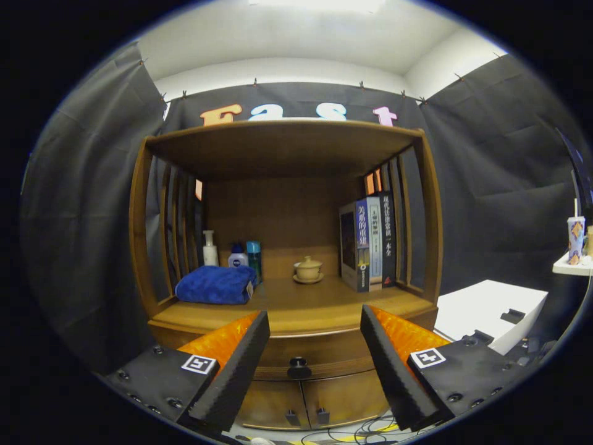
From the lens, the wooden cabinet @ (291, 322) is about 317 mm away.
The vector from the white pump bottle @ (209, 248) to the saucer @ (308, 282) has a length of 327 mm.
The estimated depth of the spot at pixel (241, 273) from the camera is 486 mm.
Judging by eye, the teal bottle @ (254, 256) is 591 mm from the camera.
The depth at the spot at pixel (326, 112) is 1134 mm.
Of the spot at pixel (282, 106) and the spot at pixel (223, 166), the one with the larger depth is the spot at pixel (282, 106).
Of the spot at pixel (190, 166) and the white pump bottle @ (209, 248), the more remote from the camera is the white pump bottle @ (209, 248).
The z-distance from the camera to the saucer @ (308, 282) is 560 mm.
